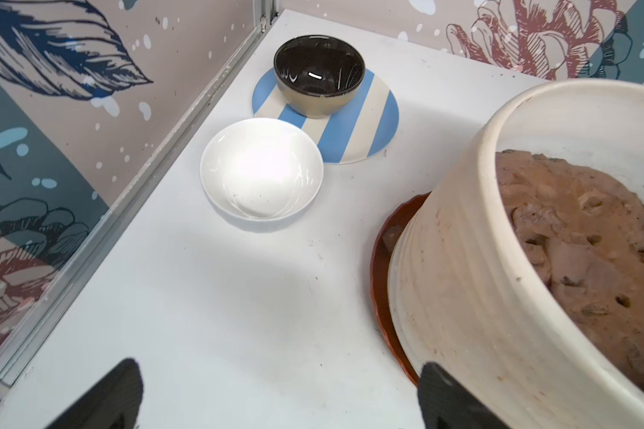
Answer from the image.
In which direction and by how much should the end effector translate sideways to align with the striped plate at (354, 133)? 9.6 cm right
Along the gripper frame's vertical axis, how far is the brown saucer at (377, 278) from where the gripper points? 9.2 cm down
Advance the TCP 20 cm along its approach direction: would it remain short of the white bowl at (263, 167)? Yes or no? yes
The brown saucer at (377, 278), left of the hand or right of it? right
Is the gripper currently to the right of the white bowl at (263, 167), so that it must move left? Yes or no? yes
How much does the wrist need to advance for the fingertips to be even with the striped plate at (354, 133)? 32.2 cm
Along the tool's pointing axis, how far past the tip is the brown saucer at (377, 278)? 15.7 cm
